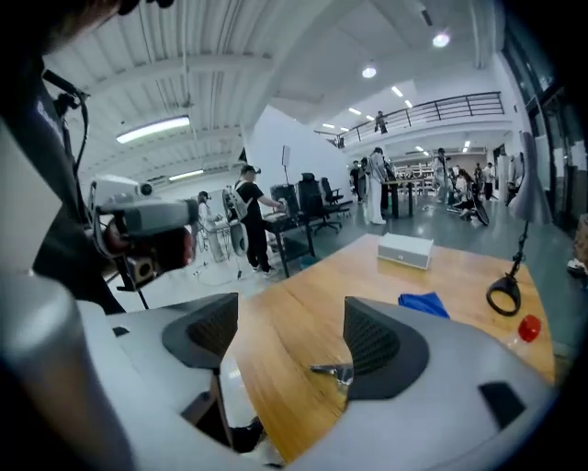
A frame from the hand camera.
1. Is the spot at pixel column 201, row 156 farther from the camera than the spot at pixel column 220, row 290, or is it the other way around?
Ranking the spot at pixel column 201, row 156 and the spot at pixel column 220, row 290 by depth, the farther comes out as the spot at pixel column 201, row 156.
2. What's the distance to the spot at pixel column 364, row 266 from the camera position? Round it.
The spot at pixel column 364, row 266 lies at roughly 0.6 metres from the camera.
3. Work out how far the spot at pixel column 183, row 290 is from the camera's viewpoint. Round it.
Seen from the camera, the spot at pixel column 183, row 290 lies at a depth of 2.1 metres.
4. Depth-wise, how much farther is the spot at pixel column 199, row 118 than the spot at pixel column 380, row 273? Round it.
Relative to the spot at pixel column 380, row 273, the spot at pixel column 199, row 118 is further back by 1.2 metres.
5. depth from camera for the spot at pixel column 320, row 333
Round it.
The scene depth at the spot at pixel column 320, row 333 is 0.4 metres.
6. I'm wondering how far the spot at pixel column 320, row 333 is from the spot at pixel column 364, row 266. Round it.
From the spot at pixel column 364, row 266 to the spot at pixel column 320, row 333 it is 0.4 metres.
